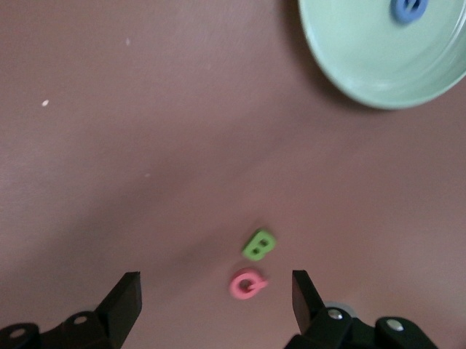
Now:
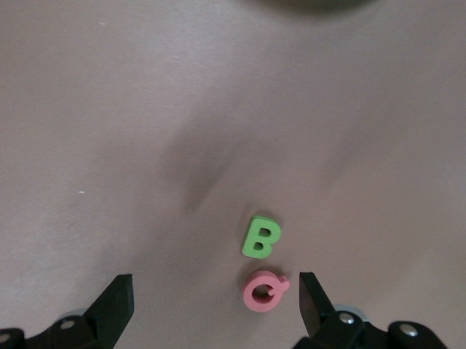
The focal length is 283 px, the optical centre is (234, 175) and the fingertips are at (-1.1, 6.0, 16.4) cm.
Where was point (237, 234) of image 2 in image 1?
[240, 240]
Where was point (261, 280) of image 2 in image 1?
[246, 276]
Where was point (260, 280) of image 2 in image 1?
[246, 276]
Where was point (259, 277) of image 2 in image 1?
[246, 273]
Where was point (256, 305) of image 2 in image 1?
[238, 294]
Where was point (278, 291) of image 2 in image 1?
[258, 286]
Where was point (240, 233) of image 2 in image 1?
[243, 240]
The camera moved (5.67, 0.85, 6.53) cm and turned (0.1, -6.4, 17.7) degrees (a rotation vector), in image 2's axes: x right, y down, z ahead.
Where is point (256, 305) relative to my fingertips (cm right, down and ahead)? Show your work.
Match in image 1: (238, 294)
Lens distortion: small
Without the rotation = (238, 294) rotated by (-0.1, 6.4, -17.7) degrees = (306, 285)
Disparity in x = 306 - 256 = 50 px
Pixels from centre = 306 - 234 = 72 px
Depth = (focal length * move right - pixels from centre * move ahead) / disparity = (283 * 5.67 - 72 * 6.53) / 50 = (1604.61 - 470.16) / 50 = 1134.45 / 50 = 22.7 cm
Right of the camera = (x - centre x) * depth / focal length = (256 - 234) * 22.7 / 283 = 1.8 cm
Down from the camera = (y - centre y) * depth / focal length = (305 - 175) * 22.7 / 283 = 10.4 cm
From the fingertips = (right, down, depth) - fingertips = (1.8, 10.4, 22.7) - (-1.1, 6.0, 16.4) = (2.9, 4.4, 6.3) cm
If I closed now, would that point be between the fingertips? no
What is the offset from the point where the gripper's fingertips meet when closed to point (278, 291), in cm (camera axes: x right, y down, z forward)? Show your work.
Match in image 1: (258, 286)
Lens distortion: small
Without the rotation = (258, 286) rotated by (-0.1, 6.4, -17.7) degrees = (324, 271)
Disparity in x = 324 - 278 = 46 px
Pixels from centre = 324 - 234 = 90 px
Depth = (focal length * move right - pixels from centre * move ahead) / disparity = (283 * 5.67 - 90 * 6.53) / 46 = (1604.61 - 587.7) / 46 = 1016.91 / 46 = 22.1 cm
Right of the camera = (x - centre x) * depth / focal length = (278 - 234) * 22.1 / 283 = 3.4 cm
Down from the camera = (y - centre y) * depth / focal length = (291 - 175) * 22.1 / 283 = 9.1 cm
From the fingertips = (right, down, depth) - fingertips = (3.4, 9.1, 22.1) - (-1.1, 6.0, 16.4) = (4.5, 3.1, 5.7) cm
If I closed now, would that point be between the fingertips? no
